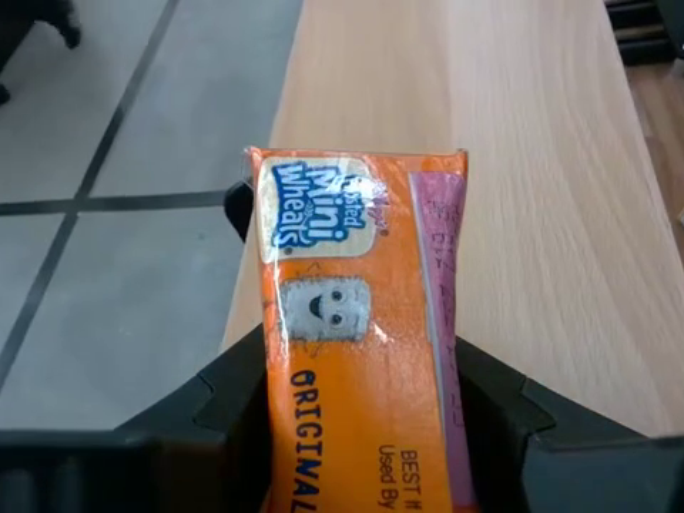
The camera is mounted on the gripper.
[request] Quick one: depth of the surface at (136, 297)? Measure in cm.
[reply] 150.6 cm
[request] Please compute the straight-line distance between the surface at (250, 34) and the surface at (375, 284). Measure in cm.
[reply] 244.4 cm
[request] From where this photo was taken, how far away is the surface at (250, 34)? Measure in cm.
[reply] 221.6 cm
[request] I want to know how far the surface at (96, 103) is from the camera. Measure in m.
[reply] 2.189 m
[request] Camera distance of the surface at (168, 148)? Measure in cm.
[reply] 187.9 cm
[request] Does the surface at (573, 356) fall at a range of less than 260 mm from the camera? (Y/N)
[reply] Y
